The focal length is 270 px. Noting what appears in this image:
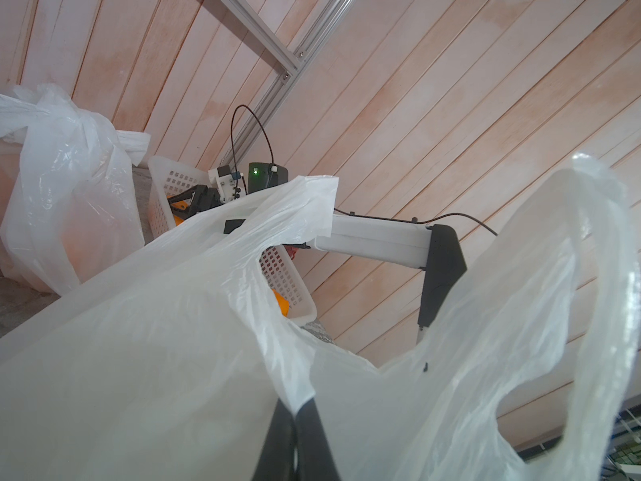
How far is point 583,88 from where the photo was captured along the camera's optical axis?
564 mm

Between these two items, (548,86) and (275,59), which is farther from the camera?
(275,59)

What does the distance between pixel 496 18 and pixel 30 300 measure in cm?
90.2

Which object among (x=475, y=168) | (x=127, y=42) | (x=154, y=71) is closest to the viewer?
(x=127, y=42)

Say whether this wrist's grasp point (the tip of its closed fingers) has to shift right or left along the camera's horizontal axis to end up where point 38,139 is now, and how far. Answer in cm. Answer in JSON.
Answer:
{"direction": "left", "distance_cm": 24.4}

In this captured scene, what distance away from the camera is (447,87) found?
62.8 cm

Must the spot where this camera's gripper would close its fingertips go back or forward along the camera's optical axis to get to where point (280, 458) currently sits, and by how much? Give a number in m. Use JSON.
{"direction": "back", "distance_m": 0.031}

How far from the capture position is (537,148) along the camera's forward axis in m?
0.593

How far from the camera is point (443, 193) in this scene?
65.0 cm

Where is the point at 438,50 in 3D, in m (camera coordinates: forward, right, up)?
(0.626, 0.256, 0.391)

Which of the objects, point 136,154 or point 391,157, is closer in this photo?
point 136,154

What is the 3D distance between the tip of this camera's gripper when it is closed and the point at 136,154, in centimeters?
44.3

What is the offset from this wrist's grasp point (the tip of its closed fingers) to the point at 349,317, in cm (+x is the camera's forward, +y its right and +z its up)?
(64.9, 8.3, -14.6)

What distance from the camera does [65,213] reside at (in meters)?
0.247

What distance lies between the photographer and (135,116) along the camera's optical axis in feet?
1.696

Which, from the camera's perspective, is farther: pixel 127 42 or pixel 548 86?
pixel 548 86

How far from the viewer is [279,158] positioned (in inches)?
29.83

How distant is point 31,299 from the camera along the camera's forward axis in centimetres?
28.4

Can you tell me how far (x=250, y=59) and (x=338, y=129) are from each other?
0.255 m

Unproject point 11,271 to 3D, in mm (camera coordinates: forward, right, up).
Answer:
(266, -339, -32)

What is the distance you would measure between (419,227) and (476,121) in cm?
39.2

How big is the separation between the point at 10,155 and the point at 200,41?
0.396m

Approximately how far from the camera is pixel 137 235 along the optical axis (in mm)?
295

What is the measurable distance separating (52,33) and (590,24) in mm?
904

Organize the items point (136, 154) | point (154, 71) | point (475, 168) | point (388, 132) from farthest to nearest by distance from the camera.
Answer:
1. point (388, 132)
2. point (475, 168)
3. point (154, 71)
4. point (136, 154)

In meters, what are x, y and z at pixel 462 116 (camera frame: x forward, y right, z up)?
(0.625, 0.308, 0.254)

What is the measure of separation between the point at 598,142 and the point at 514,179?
0.141m
